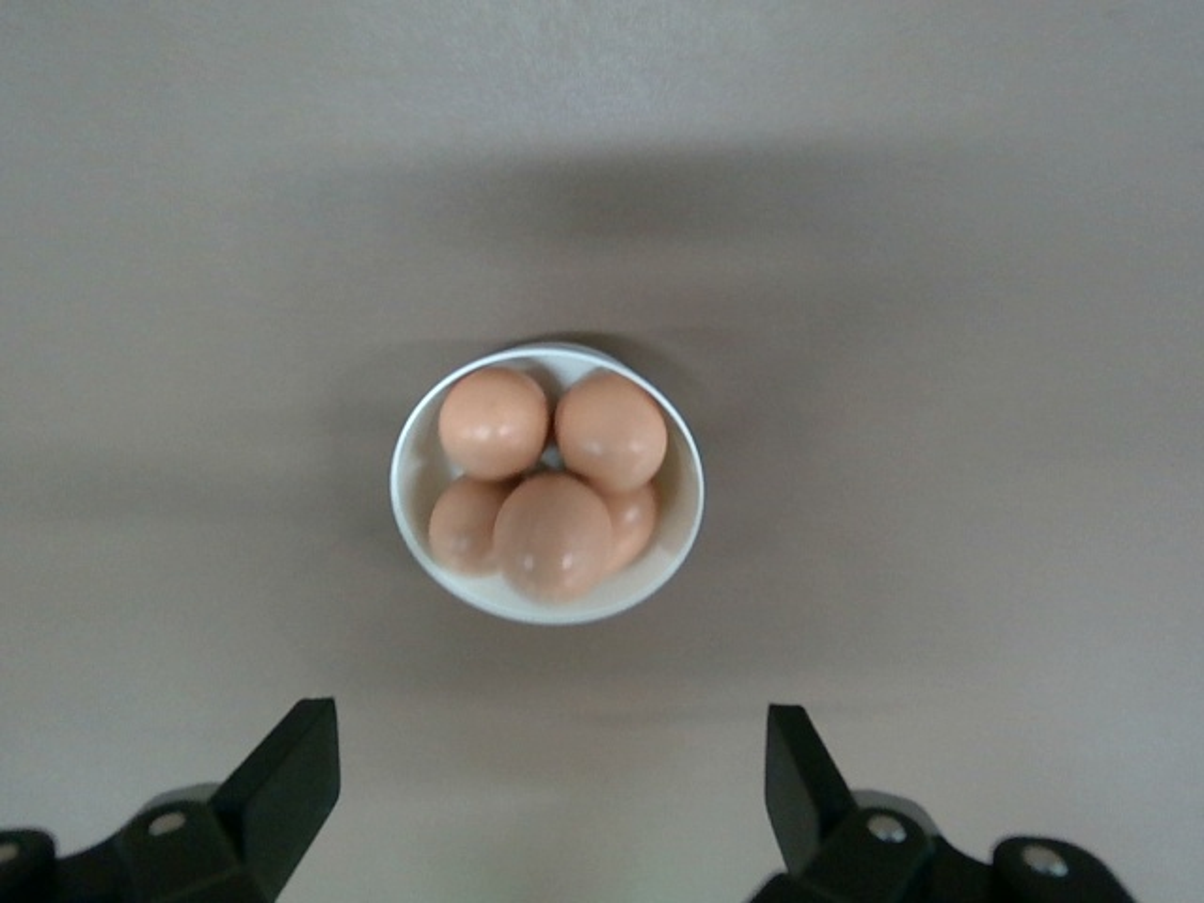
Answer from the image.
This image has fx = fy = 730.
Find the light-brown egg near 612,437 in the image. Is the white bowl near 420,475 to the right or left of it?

left

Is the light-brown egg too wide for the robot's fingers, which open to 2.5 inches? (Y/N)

N

